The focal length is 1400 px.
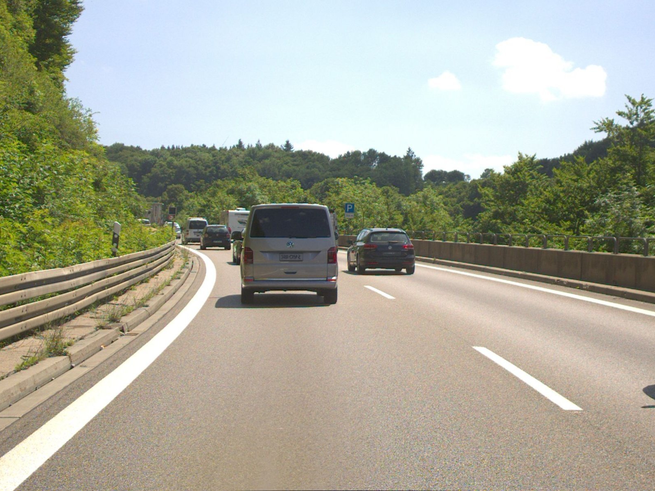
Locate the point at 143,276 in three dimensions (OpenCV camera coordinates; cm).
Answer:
(-383, 64, 2923)

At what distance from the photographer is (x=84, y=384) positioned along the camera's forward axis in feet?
43.6

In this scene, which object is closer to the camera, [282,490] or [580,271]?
[282,490]

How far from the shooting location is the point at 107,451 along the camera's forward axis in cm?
938

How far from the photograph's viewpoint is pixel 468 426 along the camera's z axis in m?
10.6

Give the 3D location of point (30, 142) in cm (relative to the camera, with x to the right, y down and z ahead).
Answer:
(-698, -241, 3307)

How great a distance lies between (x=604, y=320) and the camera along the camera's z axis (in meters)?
22.4

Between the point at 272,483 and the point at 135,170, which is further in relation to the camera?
the point at 135,170

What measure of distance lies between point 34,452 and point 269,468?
1684mm

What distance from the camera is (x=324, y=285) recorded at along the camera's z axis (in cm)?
2580

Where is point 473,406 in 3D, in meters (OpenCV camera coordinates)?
(1.23, 1.35, 11.84)

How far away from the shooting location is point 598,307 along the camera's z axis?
25896 mm

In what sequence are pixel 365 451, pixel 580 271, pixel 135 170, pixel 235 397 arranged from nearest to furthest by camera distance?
1. pixel 365 451
2. pixel 235 397
3. pixel 580 271
4. pixel 135 170

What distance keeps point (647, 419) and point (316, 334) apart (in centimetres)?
873

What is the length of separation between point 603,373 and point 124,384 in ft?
16.3

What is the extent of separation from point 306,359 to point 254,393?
3.02m

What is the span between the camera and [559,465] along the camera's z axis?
29.4 feet

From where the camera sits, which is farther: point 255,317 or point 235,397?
point 255,317

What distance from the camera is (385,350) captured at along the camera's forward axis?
17.2 meters

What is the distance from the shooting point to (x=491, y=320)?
22.5 meters

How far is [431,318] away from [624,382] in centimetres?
919

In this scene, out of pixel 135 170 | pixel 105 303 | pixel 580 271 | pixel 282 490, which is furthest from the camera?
pixel 135 170

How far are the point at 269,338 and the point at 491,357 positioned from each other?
3.71m
